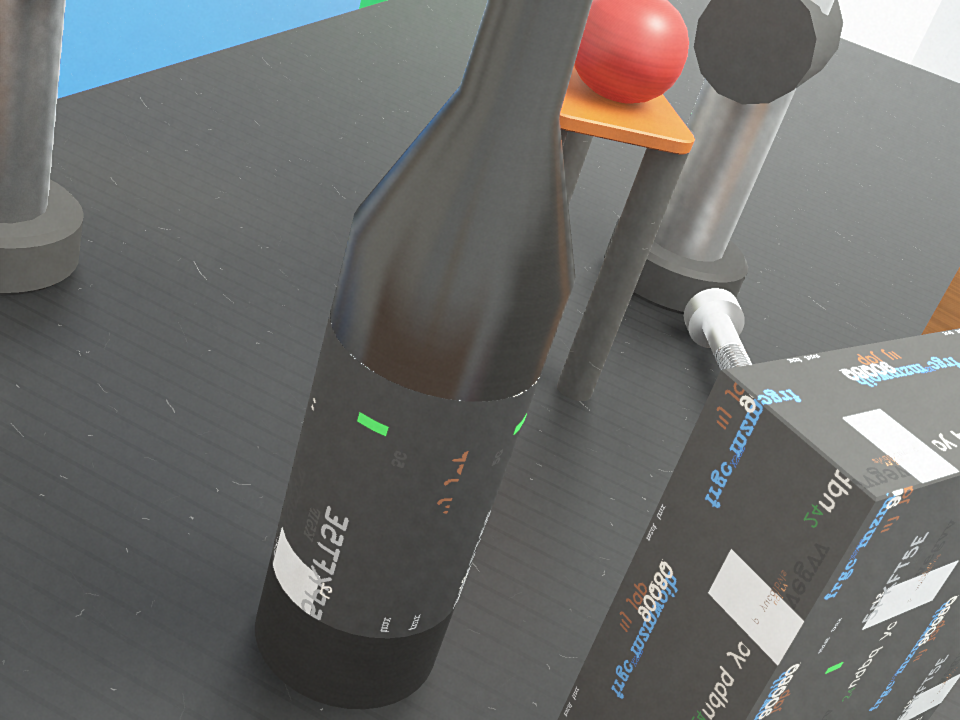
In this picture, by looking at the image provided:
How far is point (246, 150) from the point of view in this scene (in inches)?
32.94

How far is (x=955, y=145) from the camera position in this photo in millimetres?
1419

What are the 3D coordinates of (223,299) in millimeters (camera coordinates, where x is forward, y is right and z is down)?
(660, -148, -35)

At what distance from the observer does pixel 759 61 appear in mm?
720

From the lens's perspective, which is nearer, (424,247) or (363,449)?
(424,247)

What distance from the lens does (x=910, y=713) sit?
460 millimetres

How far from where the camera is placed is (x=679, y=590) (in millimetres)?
366

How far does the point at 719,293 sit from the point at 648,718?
0.43 metres

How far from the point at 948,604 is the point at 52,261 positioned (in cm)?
46.4

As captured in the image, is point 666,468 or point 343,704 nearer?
point 343,704

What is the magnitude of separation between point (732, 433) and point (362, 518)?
13.1cm

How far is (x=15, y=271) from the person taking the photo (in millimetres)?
595

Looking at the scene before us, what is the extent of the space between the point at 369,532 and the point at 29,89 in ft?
1.04

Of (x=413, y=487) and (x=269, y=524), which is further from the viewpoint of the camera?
(x=269, y=524)

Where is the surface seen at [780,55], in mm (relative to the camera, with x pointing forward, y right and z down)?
(713, 187, -190)

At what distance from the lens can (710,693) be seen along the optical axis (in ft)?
1.18

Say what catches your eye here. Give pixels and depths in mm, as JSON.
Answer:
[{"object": "bolt", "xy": [717, 326], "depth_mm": 749}]

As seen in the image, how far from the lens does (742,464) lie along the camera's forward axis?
0.34 m
